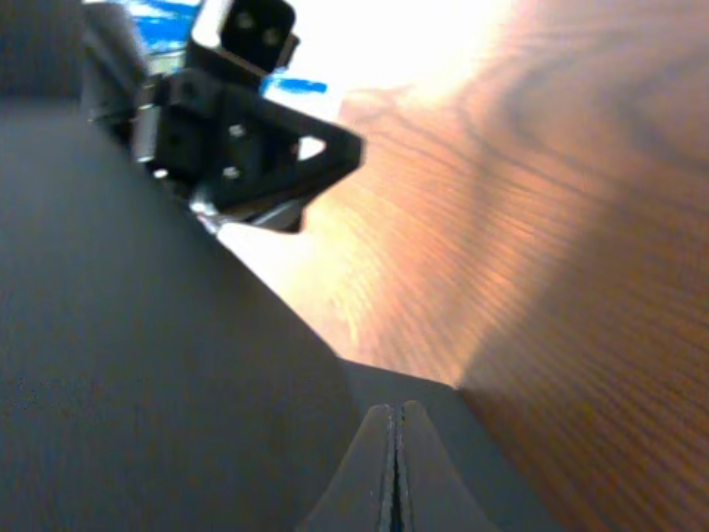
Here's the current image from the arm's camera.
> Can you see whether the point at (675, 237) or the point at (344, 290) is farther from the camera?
point at (344, 290)
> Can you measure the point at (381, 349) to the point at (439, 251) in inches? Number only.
4.1
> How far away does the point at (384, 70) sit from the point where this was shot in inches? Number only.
26.5
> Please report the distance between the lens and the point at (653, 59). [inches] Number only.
9.0
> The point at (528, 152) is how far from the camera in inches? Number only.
11.9
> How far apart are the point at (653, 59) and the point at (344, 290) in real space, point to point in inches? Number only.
15.2
